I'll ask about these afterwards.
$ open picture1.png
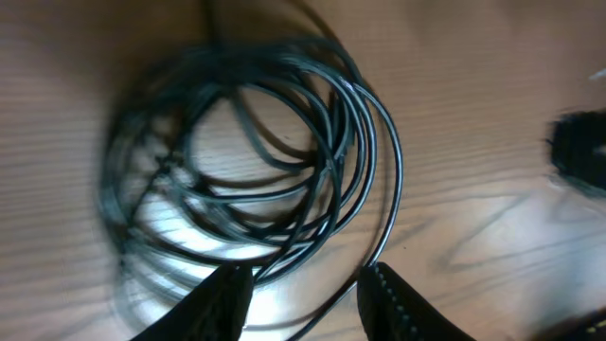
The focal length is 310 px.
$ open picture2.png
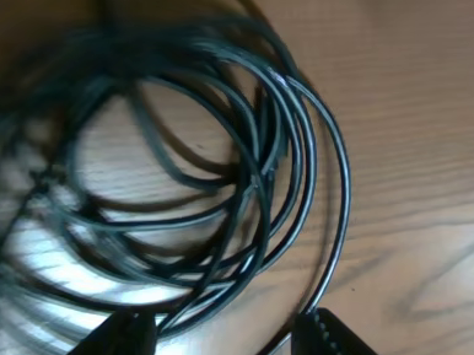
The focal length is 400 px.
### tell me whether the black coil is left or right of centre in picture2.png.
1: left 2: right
1: left

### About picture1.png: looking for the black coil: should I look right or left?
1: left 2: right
1: left

